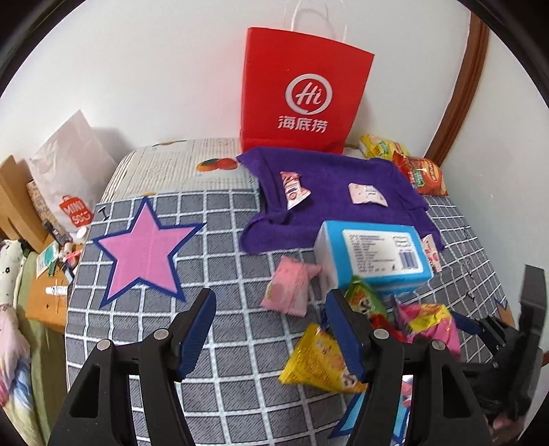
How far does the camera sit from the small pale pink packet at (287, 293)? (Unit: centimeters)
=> 23.3 centimeters
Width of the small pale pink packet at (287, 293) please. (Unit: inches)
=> 1.8 inches
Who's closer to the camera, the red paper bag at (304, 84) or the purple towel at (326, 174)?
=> the red paper bag
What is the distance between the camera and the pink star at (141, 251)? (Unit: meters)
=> 0.258 meters
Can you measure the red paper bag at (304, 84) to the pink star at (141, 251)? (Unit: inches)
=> 14.6 inches
